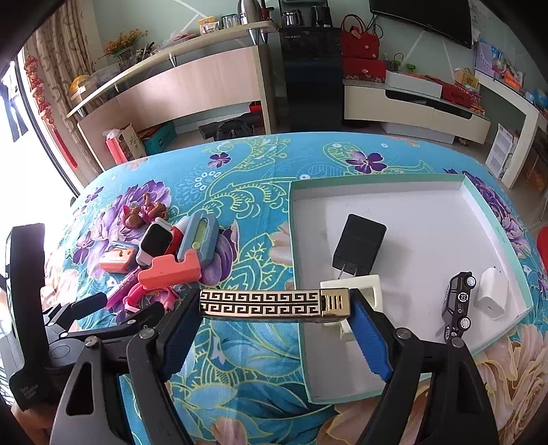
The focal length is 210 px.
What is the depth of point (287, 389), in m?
0.139
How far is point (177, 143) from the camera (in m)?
1.425
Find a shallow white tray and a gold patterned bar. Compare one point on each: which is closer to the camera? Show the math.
Shallow white tray: at (442, 230), depth: about 20.3 cm
Gold patterned bar: at (318, 305), depth: about 10.0 cm
Comparison: 10.0 < 20.3
Answer: gold patterned bar
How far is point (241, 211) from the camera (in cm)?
27.1
